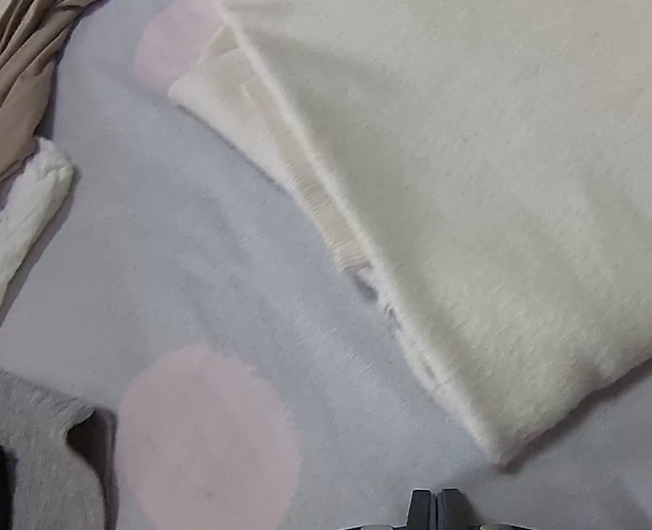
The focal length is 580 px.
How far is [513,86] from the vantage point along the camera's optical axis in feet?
0.563

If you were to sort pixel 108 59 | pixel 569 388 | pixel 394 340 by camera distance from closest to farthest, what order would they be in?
pixel 569 388, pixel 394 340, pixel 108 59

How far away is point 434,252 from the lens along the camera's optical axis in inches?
5.83

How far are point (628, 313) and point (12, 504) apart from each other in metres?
0.236

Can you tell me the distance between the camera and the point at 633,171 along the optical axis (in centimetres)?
14.9

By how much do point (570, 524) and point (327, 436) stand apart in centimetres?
7.7

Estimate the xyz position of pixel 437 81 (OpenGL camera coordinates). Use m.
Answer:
(0.034, 0.061, -0.180)

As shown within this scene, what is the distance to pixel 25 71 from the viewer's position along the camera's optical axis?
26.3cm

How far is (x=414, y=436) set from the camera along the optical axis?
15.7cm

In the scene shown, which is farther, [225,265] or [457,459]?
[225,265]

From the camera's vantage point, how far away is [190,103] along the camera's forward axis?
8.68 inches

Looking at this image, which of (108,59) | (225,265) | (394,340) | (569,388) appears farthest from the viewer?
(108,59)

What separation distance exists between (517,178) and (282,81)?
8.5 centimetres

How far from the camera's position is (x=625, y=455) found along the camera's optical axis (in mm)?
137

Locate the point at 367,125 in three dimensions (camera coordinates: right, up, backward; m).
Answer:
(0.012, 0.044, -0.174)

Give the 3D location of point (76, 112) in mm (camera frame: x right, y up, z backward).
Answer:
(-122, 76, -252)

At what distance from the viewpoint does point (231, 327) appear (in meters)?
0.187

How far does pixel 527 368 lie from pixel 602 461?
0.132 ft

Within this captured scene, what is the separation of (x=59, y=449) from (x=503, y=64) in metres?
0.207

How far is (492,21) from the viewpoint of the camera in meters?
0.185

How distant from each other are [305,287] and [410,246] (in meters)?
0.045

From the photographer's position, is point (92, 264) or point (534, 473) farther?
point (92, 264)
